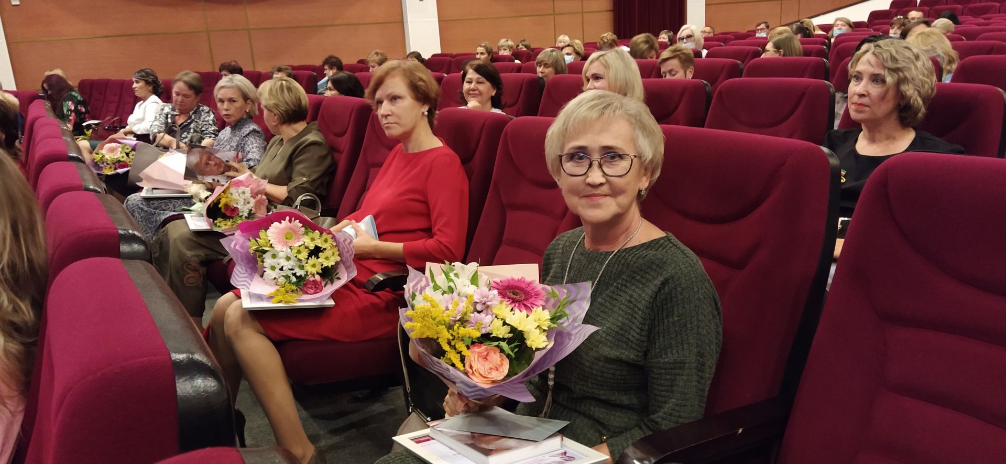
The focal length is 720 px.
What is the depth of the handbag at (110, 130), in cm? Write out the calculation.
Edge pixels: (89, 138), (123, 118)
Real span ≈ 34.1 cm
Span in the image = √((123 − 89)² + (138 − 118)²) = 39 px
Distance from the camera = focal length × real span ÷ span in the image = 720 × 34.1 ÷ 39 = 629.5 cm
